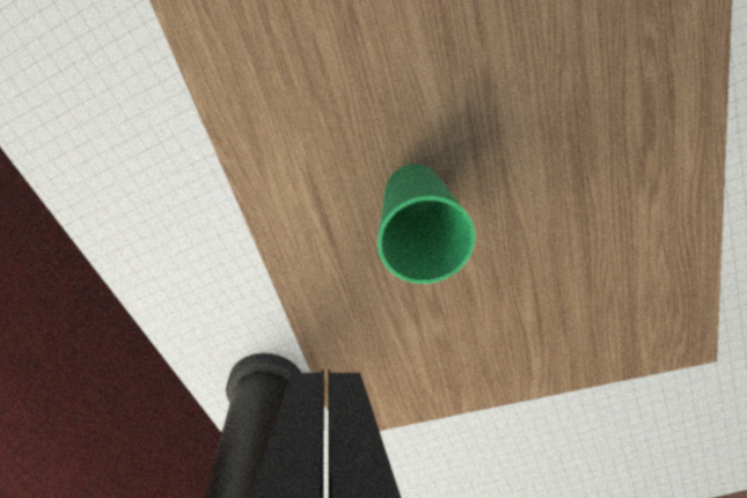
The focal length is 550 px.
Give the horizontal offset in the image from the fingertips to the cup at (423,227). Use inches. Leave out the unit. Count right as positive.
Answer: 3.4
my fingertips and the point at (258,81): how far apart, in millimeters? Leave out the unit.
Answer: 404
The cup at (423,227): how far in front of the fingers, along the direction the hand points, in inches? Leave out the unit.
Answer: 14.6
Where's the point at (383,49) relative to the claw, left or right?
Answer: right
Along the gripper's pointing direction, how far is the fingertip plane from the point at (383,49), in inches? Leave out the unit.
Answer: 15.5
